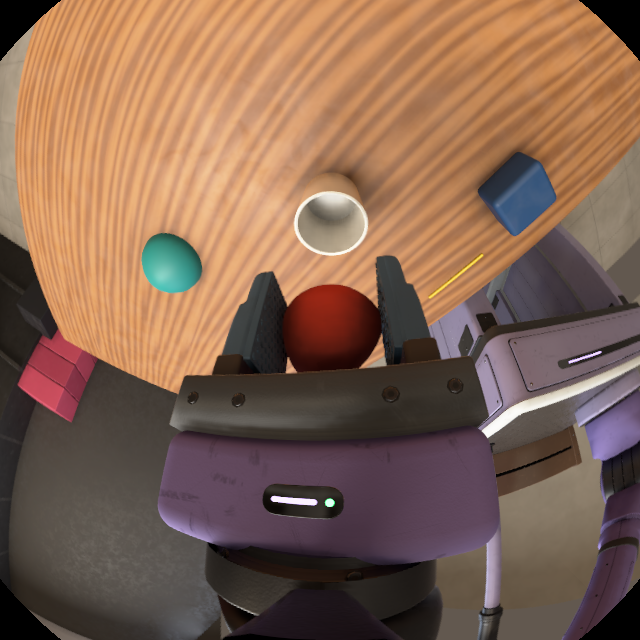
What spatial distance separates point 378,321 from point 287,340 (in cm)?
4.4

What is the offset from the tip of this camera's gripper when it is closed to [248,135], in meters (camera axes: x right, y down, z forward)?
(-0.082, -0.183, 0.077)

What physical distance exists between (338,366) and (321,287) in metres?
0.038

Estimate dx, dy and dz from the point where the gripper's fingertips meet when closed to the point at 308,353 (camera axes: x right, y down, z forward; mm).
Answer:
(-10, 30, -24)

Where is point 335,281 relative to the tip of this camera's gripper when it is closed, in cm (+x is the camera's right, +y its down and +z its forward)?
(1.8, -4.2, 23.4)

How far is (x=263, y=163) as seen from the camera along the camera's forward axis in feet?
0.768

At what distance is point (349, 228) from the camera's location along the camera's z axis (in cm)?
25.7

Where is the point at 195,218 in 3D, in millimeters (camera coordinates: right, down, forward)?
(-167, -136, 284)

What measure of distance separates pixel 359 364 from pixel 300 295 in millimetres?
43

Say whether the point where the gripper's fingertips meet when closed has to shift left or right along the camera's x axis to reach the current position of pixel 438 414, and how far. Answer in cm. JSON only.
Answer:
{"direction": "right", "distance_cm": 2.4}

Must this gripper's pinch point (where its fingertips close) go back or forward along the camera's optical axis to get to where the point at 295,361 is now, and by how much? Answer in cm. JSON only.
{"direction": "back", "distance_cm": 1.7}

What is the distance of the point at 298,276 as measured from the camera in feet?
1.181

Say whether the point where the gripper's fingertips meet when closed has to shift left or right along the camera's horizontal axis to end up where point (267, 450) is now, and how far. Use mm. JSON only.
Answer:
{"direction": "left", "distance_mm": 19}

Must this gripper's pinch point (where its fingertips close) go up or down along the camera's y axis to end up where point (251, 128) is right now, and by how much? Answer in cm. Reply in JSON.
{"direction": "up", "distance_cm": 18.8}

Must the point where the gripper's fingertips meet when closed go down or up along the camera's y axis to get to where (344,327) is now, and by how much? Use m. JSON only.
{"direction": "down", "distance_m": 0.018}

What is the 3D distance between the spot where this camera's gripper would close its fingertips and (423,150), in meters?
0.218

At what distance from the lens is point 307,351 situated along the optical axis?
0.349 feet

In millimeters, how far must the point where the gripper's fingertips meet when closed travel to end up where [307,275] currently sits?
234

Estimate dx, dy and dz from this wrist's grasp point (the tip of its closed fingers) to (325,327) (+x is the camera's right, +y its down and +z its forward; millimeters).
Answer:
(-3, 18, -26)

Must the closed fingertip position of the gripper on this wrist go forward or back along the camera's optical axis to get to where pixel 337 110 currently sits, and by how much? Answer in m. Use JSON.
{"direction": "forward", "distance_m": 0.057}
